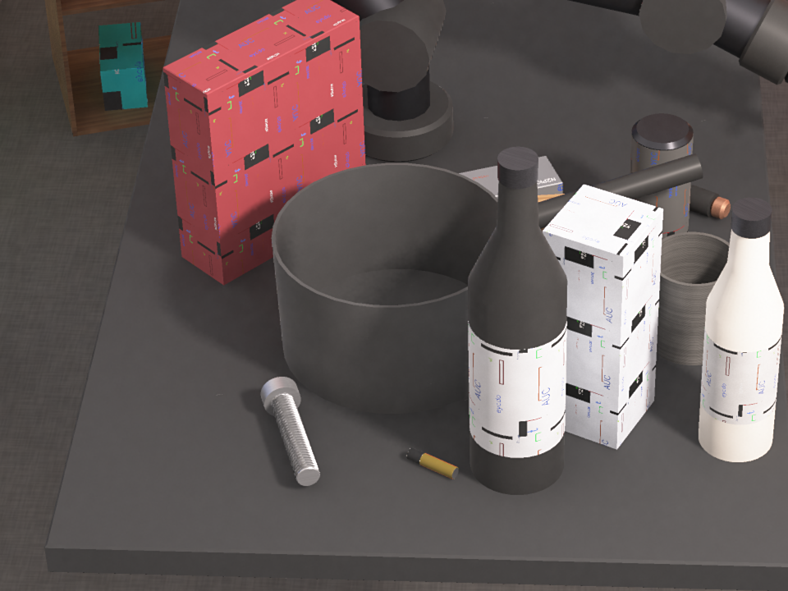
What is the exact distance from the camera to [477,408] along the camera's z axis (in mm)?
1993

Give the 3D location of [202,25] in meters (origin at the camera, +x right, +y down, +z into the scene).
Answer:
(-0.195, -0.275, 2.589)

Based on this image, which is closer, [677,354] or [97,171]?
[677,354]

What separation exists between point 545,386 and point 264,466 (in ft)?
0.826

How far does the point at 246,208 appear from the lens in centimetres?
222.4

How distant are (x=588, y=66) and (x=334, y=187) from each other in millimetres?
425

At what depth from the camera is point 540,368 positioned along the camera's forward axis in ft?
6.399

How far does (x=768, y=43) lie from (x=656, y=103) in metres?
0.204

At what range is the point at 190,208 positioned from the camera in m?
2.231

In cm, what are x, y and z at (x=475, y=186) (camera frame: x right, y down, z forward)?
(6.9, -9.2, 216.5)

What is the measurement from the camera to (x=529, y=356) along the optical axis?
193.9cm

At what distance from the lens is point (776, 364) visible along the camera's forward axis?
200.4cm

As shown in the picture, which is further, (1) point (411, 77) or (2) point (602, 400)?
(1) point (411, 77)

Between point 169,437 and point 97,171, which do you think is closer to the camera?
point 169,437

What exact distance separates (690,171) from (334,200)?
307 mm

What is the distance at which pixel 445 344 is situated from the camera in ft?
6.798

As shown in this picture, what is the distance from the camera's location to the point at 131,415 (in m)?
2.116
